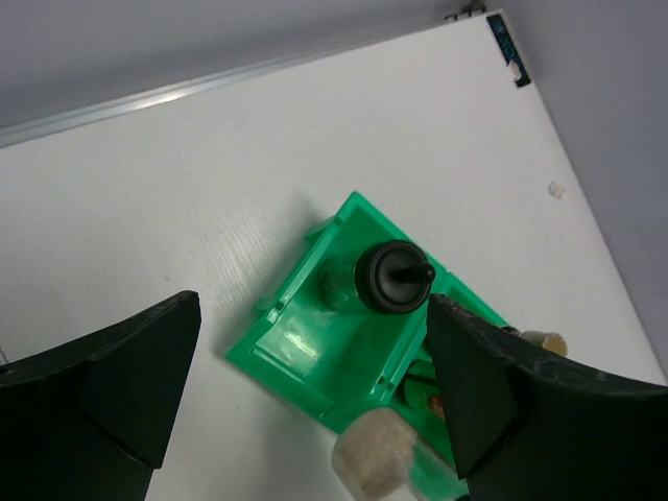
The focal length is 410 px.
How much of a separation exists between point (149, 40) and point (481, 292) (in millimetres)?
444

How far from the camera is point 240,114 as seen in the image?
1.368 ft

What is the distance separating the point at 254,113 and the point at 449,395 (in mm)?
373

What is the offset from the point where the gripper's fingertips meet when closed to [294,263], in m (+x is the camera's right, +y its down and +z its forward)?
(-0.026, -0.008, 0.268)

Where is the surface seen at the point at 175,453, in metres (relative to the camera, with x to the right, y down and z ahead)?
(-0.131, 0.173, 0.353)

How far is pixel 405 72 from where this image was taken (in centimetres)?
50.3

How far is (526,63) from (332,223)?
0.444 meters

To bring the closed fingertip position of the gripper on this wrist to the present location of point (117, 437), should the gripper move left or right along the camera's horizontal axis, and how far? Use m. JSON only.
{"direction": "left", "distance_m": 0.042}

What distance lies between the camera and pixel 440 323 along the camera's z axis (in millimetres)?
129

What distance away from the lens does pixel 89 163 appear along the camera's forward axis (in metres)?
0.358

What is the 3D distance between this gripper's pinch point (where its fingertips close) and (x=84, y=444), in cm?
8.4

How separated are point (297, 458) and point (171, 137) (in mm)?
331

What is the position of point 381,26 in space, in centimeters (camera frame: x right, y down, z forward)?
(7.2, -29.5, 52.7)

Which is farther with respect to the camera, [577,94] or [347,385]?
[577,94]

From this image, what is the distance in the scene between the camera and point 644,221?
547 mm

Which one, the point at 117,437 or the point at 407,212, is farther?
the point at 407,212

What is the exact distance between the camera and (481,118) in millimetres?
540

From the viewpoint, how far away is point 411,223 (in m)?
0.477

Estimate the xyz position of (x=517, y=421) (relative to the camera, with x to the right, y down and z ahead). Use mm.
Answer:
(37, 32, 78)

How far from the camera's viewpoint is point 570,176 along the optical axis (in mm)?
590

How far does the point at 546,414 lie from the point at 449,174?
47.2cm

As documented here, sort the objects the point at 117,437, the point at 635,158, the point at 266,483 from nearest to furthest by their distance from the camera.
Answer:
1. the point at 117,437
2. the point at 266,483
3. the point at 635,158

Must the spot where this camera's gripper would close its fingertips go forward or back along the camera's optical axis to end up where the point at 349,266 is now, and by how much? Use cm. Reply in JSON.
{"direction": "forward", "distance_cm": 20.8}

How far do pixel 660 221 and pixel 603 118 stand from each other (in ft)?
0.506

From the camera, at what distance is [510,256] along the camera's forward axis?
528mm

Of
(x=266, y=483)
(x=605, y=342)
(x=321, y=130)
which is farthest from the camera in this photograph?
(x=605, y=342)

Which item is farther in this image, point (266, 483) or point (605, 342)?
point (605, 342)
